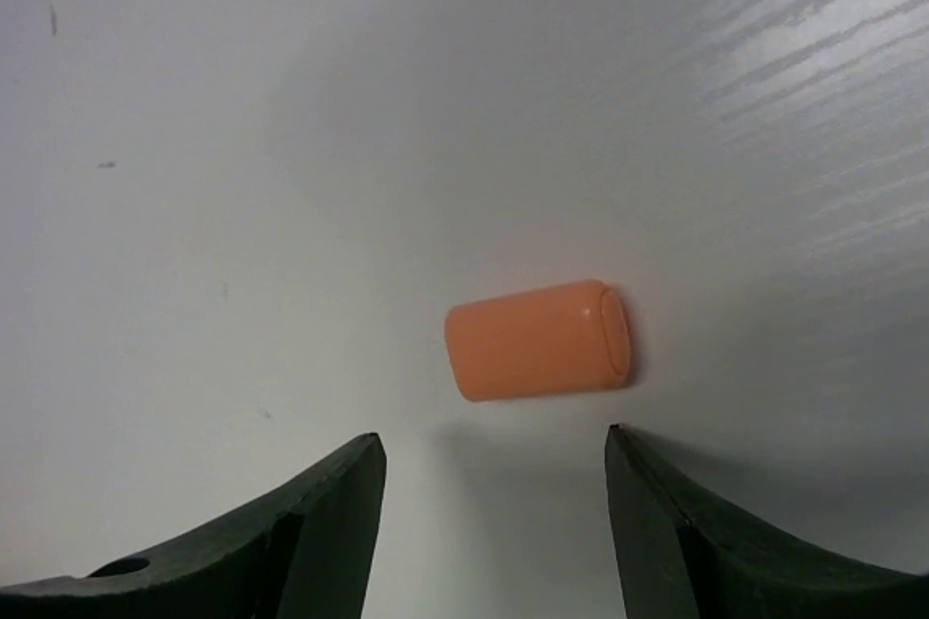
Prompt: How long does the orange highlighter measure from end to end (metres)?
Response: Somewhere around 0.040 meters.

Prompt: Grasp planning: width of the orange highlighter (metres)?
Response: 0.023 meters or so.

